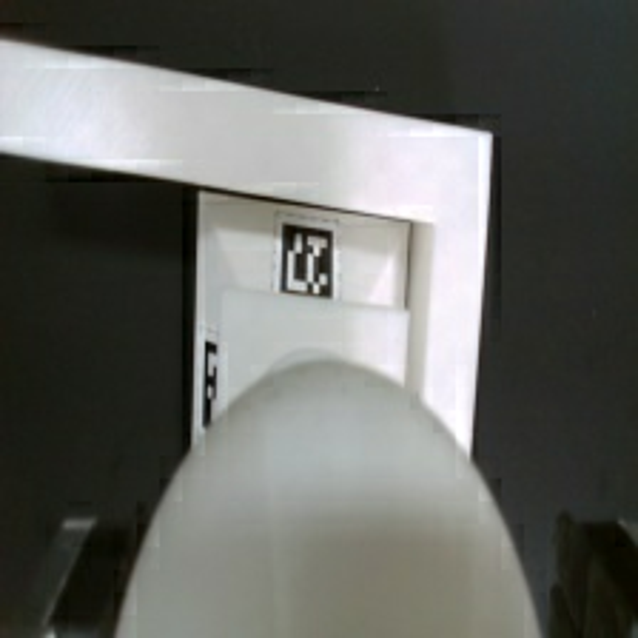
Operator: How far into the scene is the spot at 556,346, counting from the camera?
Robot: roughly 20.5 centimetres
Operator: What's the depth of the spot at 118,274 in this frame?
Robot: roughly 18.4 centimetres
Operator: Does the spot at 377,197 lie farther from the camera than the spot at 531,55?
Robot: no
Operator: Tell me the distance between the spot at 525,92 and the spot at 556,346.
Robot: roughly 6.6 centimetres
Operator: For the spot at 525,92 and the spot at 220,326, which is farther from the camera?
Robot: the spot at 525,92
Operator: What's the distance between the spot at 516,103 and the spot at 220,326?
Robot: roughly 14.1 centimetres
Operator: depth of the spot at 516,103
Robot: roughly 19.5 centimetres
